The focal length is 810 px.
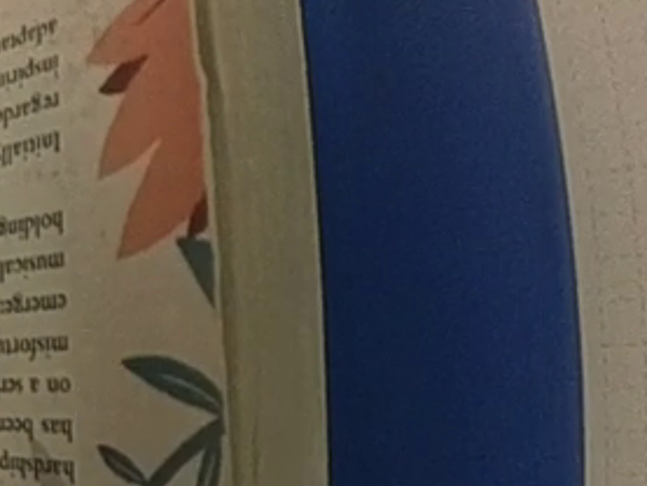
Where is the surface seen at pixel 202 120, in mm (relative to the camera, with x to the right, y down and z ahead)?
(-12, -13, 82)

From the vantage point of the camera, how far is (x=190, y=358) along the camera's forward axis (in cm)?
8.0

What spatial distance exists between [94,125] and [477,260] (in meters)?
0.050

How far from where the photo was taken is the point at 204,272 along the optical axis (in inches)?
3.17

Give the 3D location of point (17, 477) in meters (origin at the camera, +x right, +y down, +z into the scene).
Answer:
(-0.035, 0.027, 0.086)

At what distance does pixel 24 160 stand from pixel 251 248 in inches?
1.15

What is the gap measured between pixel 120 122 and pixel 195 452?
3.6 centimetres

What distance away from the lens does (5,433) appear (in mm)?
87

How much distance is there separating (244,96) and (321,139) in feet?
0.084

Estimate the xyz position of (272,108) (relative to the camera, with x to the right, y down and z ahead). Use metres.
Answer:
(-0.006, -0.015, 0.092)

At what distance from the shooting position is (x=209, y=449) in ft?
0.260

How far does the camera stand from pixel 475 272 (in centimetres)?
10.3

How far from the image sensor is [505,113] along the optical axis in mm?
104

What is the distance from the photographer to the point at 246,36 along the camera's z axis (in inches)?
3.47

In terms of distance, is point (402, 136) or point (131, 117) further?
point (402, 136)

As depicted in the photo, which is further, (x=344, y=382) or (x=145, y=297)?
(x=344, y=382)

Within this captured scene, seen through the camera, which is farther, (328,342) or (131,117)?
(328,342)

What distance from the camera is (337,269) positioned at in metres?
0.108

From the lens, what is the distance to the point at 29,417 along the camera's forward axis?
0.086m

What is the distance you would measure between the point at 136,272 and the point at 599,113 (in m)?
0.062
